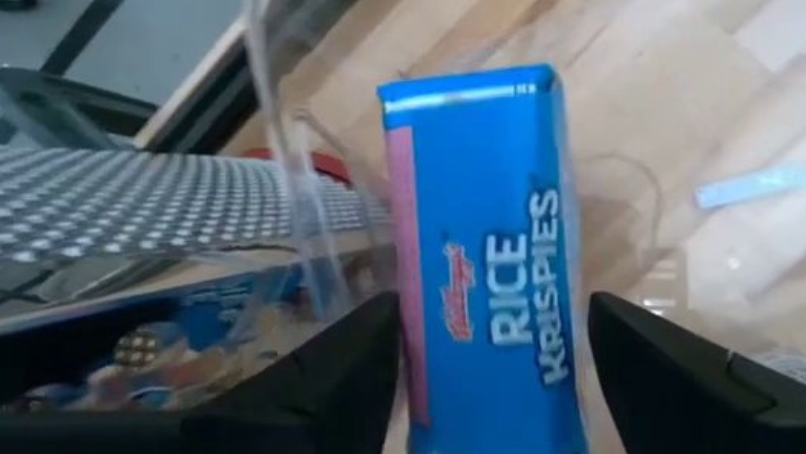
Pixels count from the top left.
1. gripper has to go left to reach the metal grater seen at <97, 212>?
yes
